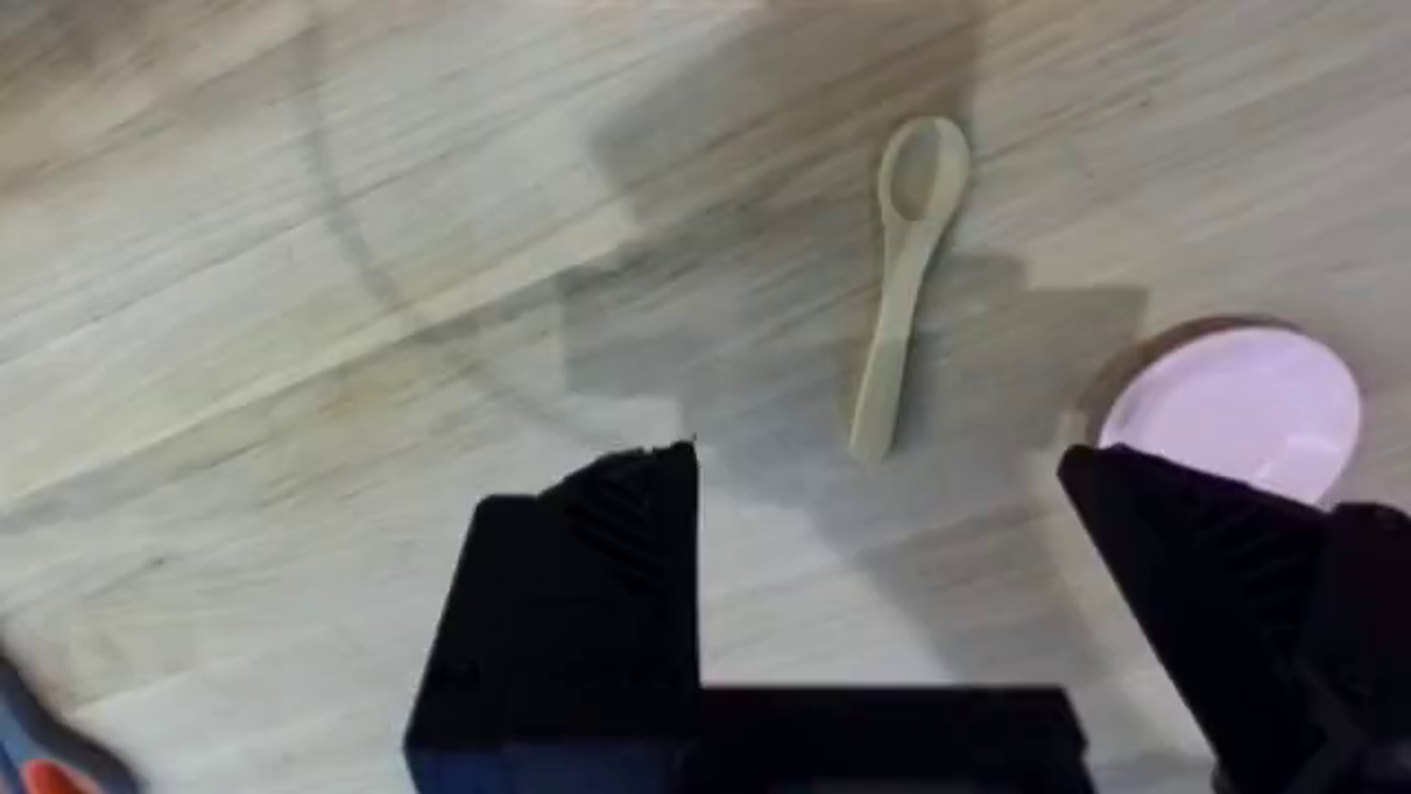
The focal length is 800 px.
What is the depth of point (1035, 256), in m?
0.248
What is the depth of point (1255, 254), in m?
0.244
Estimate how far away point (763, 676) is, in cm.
32.5
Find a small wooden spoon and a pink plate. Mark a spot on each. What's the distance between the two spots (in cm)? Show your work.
Small wooden spoon: pixel (905, 279), depth: about 25.2 cm
Pink plate: pixel (1229, 409), depth: about 25.9 cm
Offset across the image: about 11.4 cm
Depth offset = 25.9 - 25.2 = 0.7 cm
Distance = sqrt(offset across the image^2 + depth offset^2) = sqrt(11.4^2 + 0.7^2) = 11.4 cm
